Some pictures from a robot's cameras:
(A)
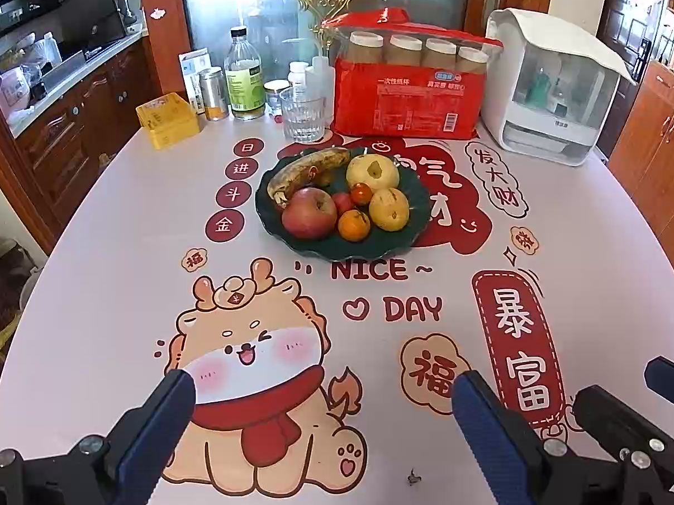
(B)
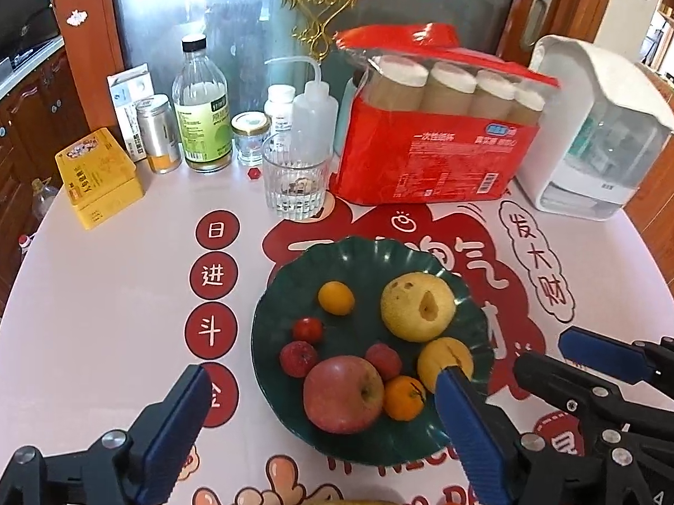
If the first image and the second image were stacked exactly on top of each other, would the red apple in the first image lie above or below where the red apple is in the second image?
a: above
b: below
a
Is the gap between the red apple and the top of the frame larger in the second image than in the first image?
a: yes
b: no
a
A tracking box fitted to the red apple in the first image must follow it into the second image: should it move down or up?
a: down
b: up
a
